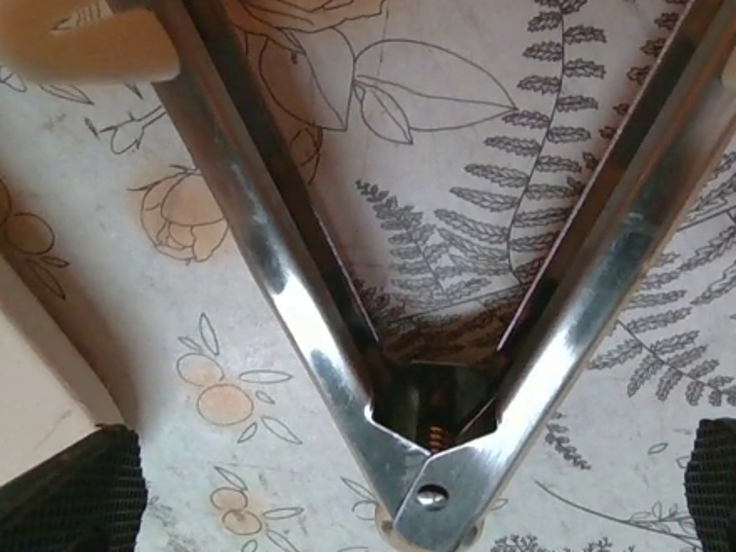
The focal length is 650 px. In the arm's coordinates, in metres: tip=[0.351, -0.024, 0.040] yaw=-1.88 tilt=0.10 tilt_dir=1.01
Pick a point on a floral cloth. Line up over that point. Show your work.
Floral cloth: at (455, 5)
Going straight down, the gripper lands at: (430, 337)
Error right in the picture: about 0.004 m
Error up in the picture: about 0.060 m
Picture right, in the arm's axes = (cos(yaw), sin(yaw)) = (cos(-1.88), sin(-1.88)) = (-0.304, -0.953)
Picture up, in the arm's axes = (-sin(yaw), cos(yaw)) = (0.953, -0.304)
Move = error right * picture right + error up * picture up = 0.004 * (-0.304, -0.953) + 0.060 * (0.953, -0.304) = (0.056, -0.022) m
Target = tip + move = (0.351, -0.024) + (0.056, -0.022) = (0.407, -0.046) m
Length of the move = sqrt(0.056^2 + (-0.022)^2) = 0.060 m
Lined up before moving (within 0.02 m)? 0.060 >= 0.02, so no
